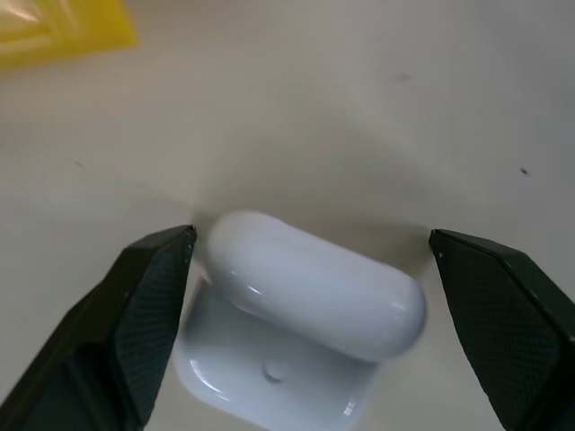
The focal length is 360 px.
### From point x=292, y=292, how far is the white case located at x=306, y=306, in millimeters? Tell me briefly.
Best guess: 4 millimetres.

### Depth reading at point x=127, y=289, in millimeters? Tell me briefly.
Looks like 63 millimetres.

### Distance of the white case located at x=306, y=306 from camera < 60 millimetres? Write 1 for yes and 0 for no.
0

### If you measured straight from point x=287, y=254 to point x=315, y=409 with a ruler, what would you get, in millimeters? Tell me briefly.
About 39 millimetres, straight-line.

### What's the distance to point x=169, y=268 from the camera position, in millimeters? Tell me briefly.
Approximately 76 millimetres.

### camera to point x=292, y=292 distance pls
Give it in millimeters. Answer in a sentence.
It's about 76 millimetres away.

